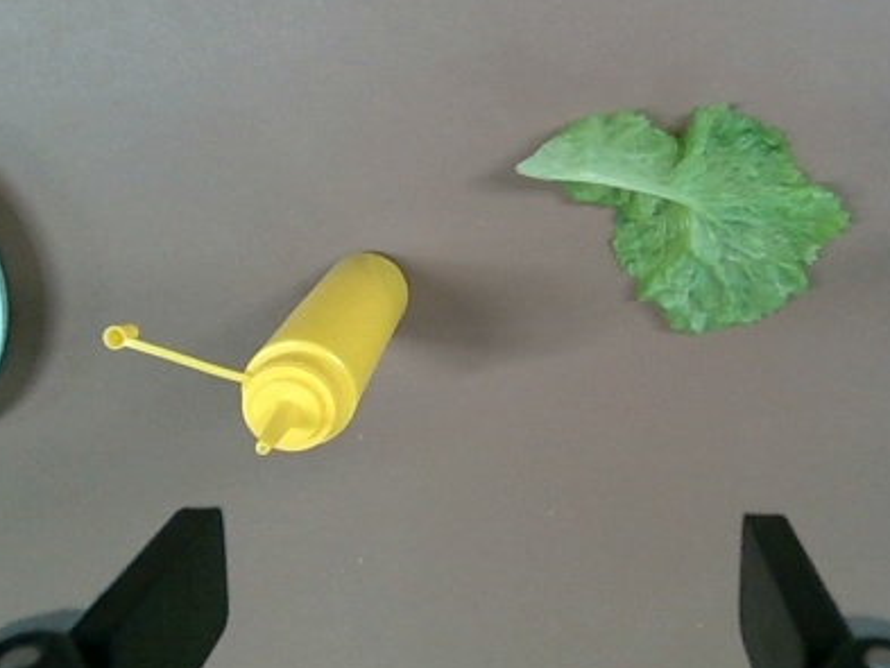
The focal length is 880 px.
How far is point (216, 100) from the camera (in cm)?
47.1
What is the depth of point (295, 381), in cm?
34.9
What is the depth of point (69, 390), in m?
0.514
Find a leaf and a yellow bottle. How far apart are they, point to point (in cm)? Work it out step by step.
Leaf: pixel (721, 223), depth ≈ 46.0 cm
Yellow bottle: pixel (304, 381), depth ≈ 35.1 cm
Difference in the image plane ≈ 19.8 cm
Depth difference = 46.0 − 35.1 = 10.9 cm
Straight-line distance = √(difference in the image plane² + depth difference²) = √(19.8² + 10.9²) = 22.6 cm
